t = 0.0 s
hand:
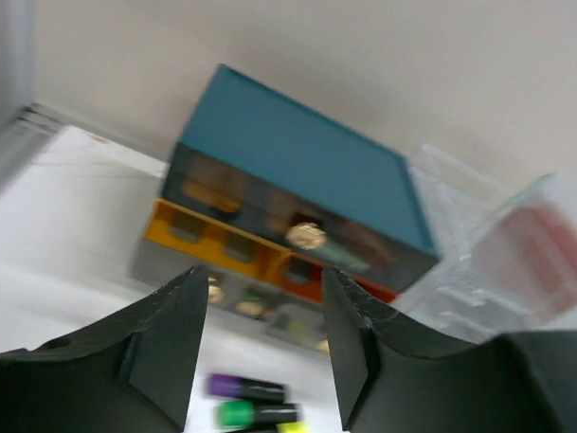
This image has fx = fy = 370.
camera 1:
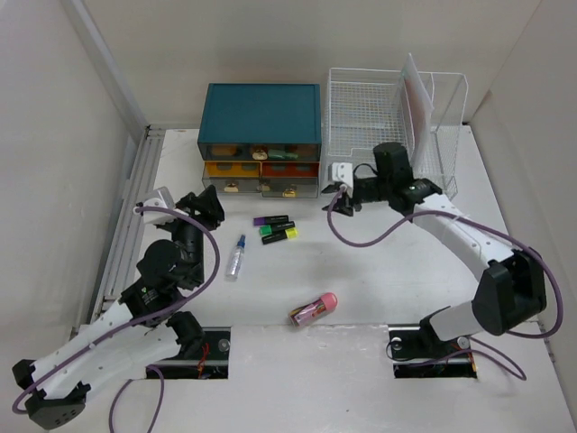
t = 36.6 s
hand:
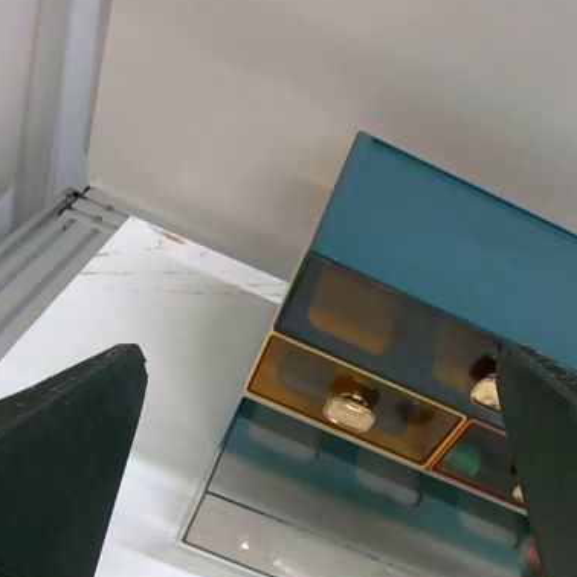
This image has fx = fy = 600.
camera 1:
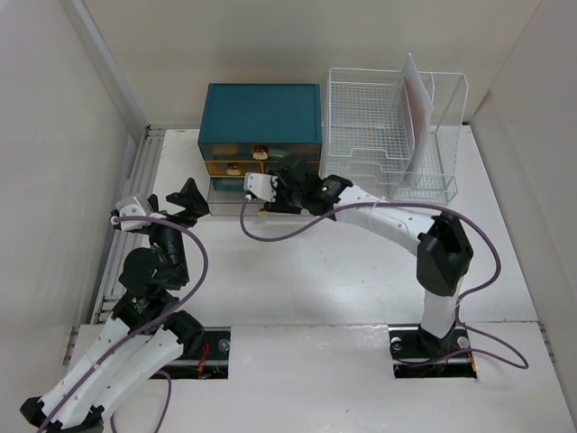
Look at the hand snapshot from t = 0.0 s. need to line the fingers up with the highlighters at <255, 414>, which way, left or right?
For the highlighters at <255, 414>, it's left.
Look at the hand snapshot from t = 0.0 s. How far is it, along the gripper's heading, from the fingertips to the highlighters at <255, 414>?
Approximately 0.026 meters.
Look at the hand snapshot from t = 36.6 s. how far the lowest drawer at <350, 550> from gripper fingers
About 0.401 meters straight-line.
